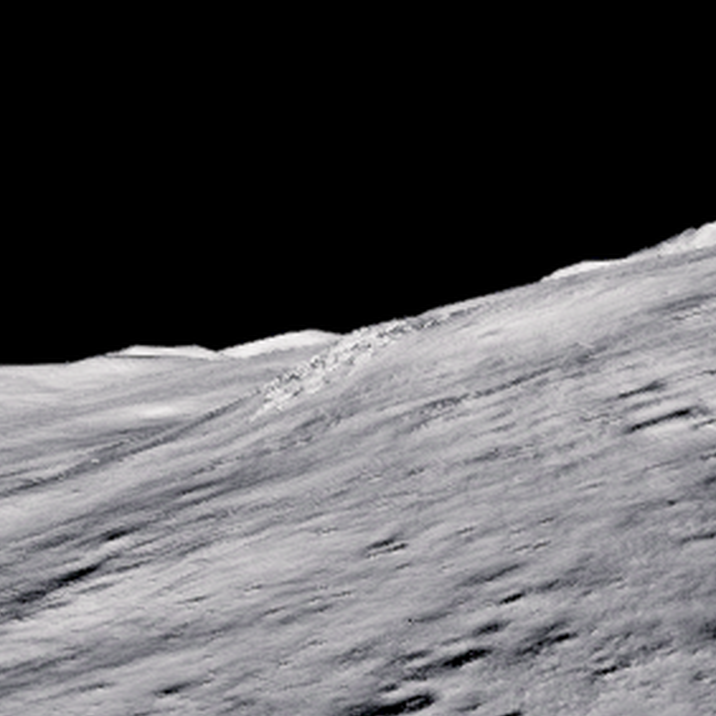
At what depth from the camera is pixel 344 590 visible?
15.1m

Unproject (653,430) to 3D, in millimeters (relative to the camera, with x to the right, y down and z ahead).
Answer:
(6403, 1630, 18898)

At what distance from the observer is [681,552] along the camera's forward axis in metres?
12.7

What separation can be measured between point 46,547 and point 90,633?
1054 cm

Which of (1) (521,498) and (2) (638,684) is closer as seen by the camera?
(2) (638,684)

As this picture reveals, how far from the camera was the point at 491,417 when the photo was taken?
24802mm

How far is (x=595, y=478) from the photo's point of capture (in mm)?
16989

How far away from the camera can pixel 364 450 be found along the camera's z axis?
25880 mm

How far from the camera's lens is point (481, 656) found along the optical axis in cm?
1139

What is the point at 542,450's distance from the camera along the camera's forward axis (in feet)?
65.6

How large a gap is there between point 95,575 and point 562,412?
1333cm

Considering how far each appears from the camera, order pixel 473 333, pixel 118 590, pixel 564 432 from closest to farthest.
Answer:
pixel 118 590
pixel 564 432
pixel 473 333

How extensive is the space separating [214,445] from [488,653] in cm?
2635

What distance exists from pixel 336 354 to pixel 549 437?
1026 inches

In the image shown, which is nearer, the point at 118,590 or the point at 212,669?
the point at 212,669

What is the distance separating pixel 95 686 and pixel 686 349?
64.2 feet

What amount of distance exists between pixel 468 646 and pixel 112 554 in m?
14.0

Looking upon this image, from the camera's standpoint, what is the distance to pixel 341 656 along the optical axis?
1254 cm

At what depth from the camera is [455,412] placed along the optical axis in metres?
27.0

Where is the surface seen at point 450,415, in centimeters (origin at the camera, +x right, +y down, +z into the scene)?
(284, 190, 2689)

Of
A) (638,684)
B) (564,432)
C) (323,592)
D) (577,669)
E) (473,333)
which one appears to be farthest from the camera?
(473,333)

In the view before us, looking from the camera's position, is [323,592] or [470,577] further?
[323,592]

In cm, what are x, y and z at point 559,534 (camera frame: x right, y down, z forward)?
(343, 311, 1474)
